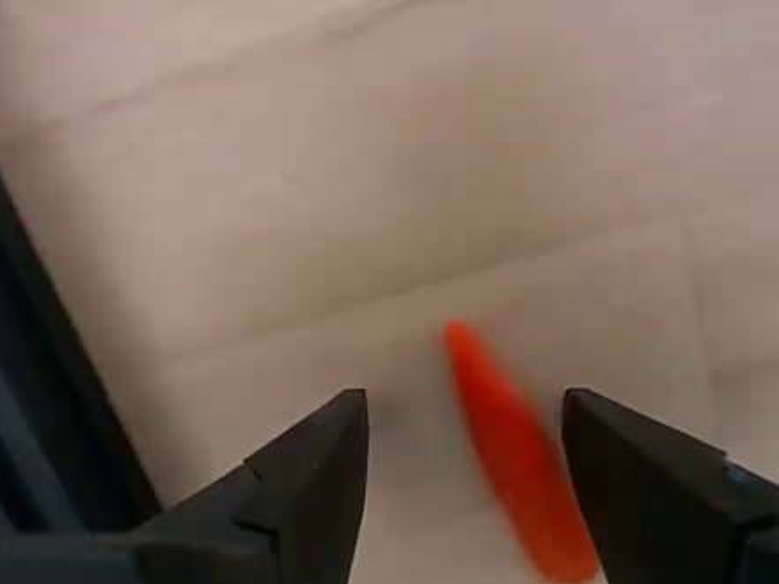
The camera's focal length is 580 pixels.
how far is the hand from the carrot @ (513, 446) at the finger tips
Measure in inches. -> 0.4
